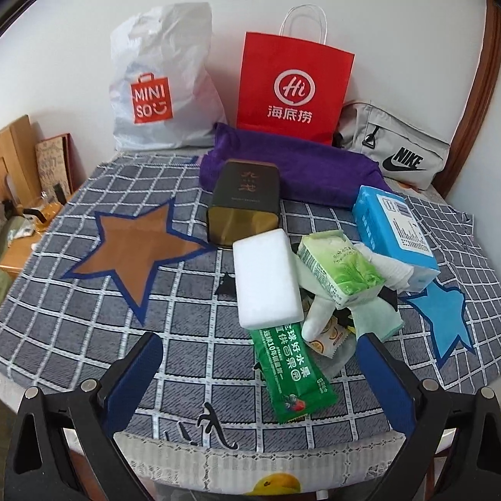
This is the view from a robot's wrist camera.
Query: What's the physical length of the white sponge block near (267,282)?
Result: 3.2 inches
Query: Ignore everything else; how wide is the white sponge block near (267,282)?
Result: 2.0 inches
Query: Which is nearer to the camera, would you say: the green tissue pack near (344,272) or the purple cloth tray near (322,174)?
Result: the green tissue pack
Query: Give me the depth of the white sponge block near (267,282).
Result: 7.6 inches
